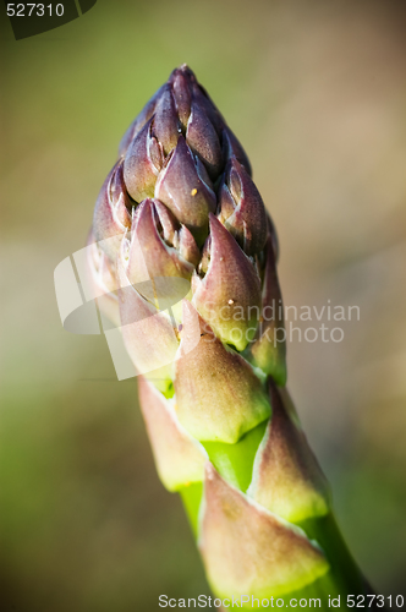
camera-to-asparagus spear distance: 4.0 cm
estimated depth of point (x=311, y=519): 4.3 cm
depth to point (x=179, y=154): 4.0 cm
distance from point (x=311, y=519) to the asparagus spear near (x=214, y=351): 1.7 cm
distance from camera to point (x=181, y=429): 4.4 cm
